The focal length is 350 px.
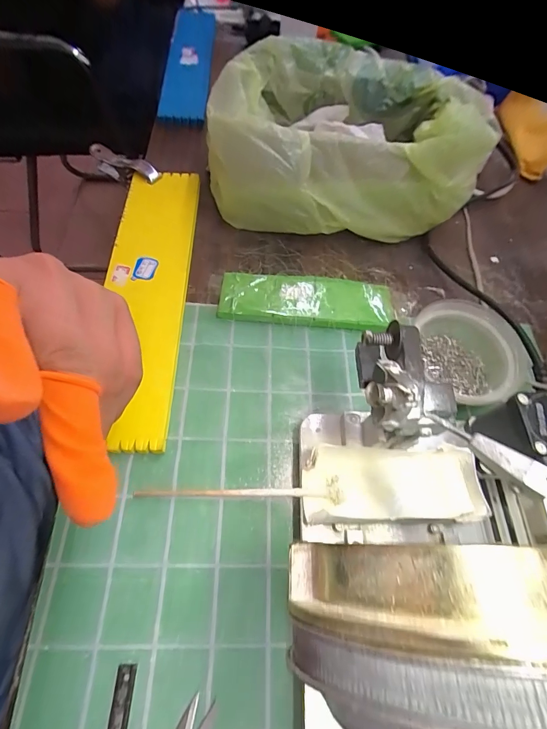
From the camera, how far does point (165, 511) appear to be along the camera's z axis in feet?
0.90

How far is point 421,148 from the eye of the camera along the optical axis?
0.34 m

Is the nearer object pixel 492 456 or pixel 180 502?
pixel 492 456

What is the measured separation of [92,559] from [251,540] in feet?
0.38

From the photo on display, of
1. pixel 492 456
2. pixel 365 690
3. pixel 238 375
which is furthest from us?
pixel 238 375

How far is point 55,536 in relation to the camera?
10.40 inches

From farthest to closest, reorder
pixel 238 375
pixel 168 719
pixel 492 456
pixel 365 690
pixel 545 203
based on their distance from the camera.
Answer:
pixel 545 203 → pixel 238 375 → pixel 168 719 → pixel 492 456 → pixel 365 690

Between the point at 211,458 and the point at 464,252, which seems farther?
the point at 464,252

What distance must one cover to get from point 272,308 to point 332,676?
295 millimetres

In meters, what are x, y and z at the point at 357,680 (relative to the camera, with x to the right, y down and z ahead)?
(0.023, 0.086, 0.096)

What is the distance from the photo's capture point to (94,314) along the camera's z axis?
168 millimetres

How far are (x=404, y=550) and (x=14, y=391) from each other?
11.5 centimetres

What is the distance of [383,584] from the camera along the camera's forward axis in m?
0.11

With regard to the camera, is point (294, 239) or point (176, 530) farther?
point (294, 239)

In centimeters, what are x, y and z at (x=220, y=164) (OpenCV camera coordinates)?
(-5.7, -21.3, 37.3)

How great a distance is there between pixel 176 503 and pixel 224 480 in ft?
0.14

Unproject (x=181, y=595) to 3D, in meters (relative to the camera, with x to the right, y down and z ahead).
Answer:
(-0.066, 0.166, 0.252)

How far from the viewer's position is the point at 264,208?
14.68 inches

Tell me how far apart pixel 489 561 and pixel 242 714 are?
0.739 feet

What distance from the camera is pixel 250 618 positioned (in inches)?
9.83

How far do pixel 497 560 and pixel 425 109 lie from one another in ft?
1.51

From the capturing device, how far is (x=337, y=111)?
0.41 meters

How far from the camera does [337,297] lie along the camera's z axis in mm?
371
